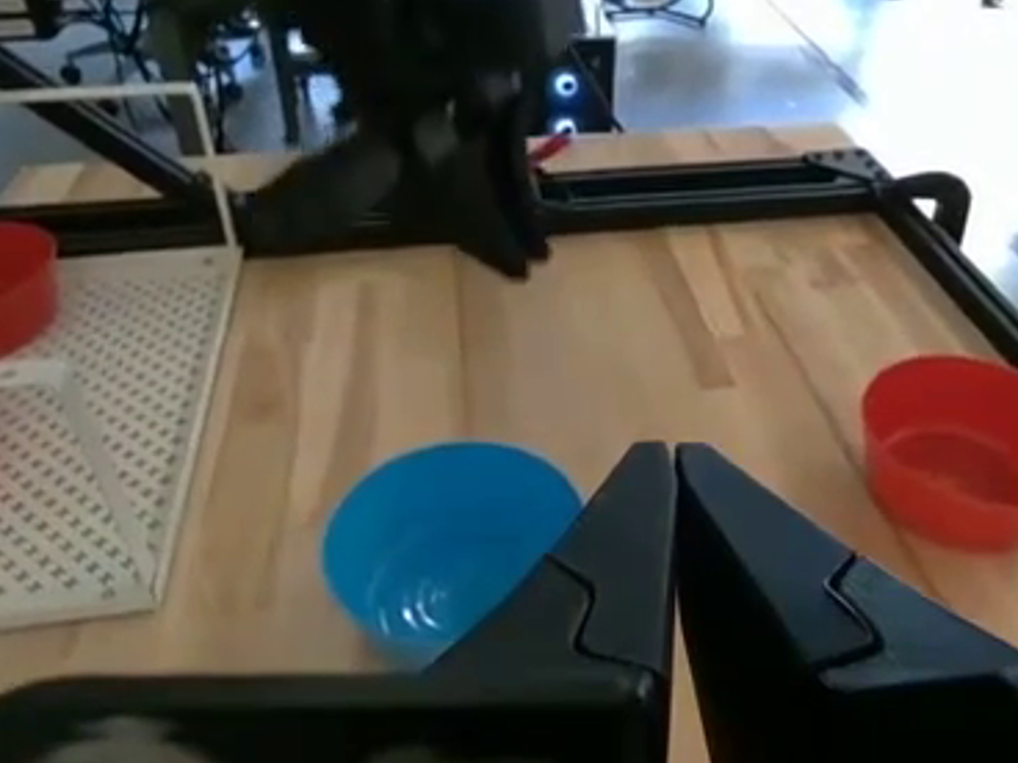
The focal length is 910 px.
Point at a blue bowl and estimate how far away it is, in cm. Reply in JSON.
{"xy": [455, 518], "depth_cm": 44.7}
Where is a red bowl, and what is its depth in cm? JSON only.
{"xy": [977, 438], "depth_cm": 52.2}
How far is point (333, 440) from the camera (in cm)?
51.7
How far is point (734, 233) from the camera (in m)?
0.724
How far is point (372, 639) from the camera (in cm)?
41.0
